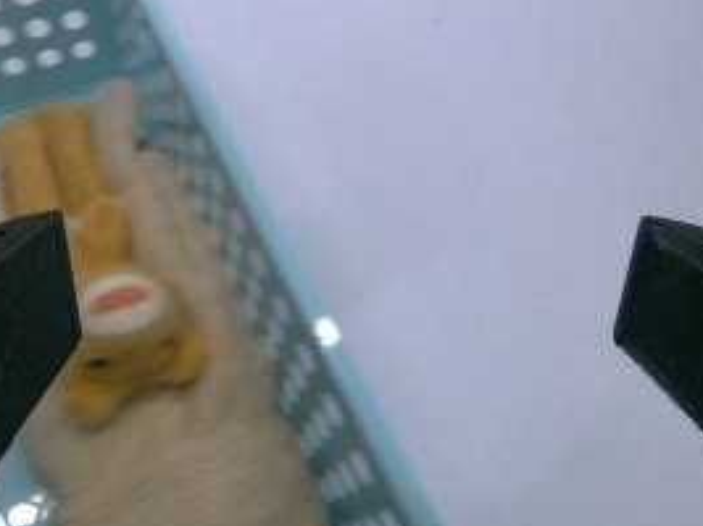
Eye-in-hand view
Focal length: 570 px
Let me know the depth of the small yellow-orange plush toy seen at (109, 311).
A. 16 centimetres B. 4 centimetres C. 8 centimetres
A

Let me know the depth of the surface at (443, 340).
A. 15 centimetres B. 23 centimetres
B

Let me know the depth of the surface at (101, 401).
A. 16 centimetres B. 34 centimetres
A

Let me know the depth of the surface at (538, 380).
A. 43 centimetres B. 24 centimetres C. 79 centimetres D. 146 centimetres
B

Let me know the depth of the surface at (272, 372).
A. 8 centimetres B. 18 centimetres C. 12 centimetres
B

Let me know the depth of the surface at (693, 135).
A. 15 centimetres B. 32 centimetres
B

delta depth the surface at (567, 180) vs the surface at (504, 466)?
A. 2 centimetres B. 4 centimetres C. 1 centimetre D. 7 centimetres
D

